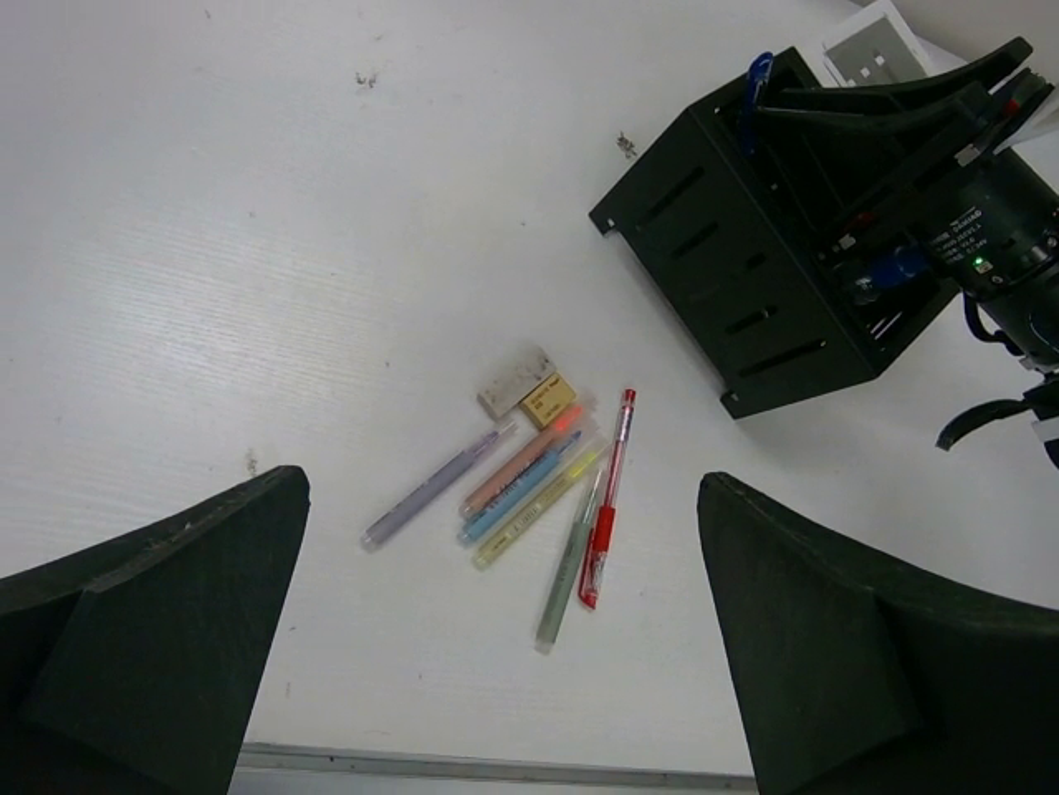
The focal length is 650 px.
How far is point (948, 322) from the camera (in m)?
0.577
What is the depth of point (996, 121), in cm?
27.2
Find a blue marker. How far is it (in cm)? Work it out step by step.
Location: (541, 467)
Edge pixels: (462, 542), (580, 431)
Span in pixels = √((580 - 462)² + (542 - 431)²) = 162 px
Real span ≈ 10.6 cm
Depth = focal length · real span / span in pixels = 650 · 10.6 / 162 = 42.5 cm
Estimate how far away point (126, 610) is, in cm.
8.3
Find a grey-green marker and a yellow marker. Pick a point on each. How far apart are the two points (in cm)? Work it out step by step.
Grey-green marker: at (586, 512), depth ≈ 42.0 cm
Yellow marker: at (508, 534), depth ≈ 39.5 cm
Gap in the image plane ≈ 5.1 cm
Depth gap = 42.0 - 39.5 = 2.5 cm
Total distance = √(gap in the image plane² + depth gap²) = √(5.1² + 2.5²) = 5.7 cm
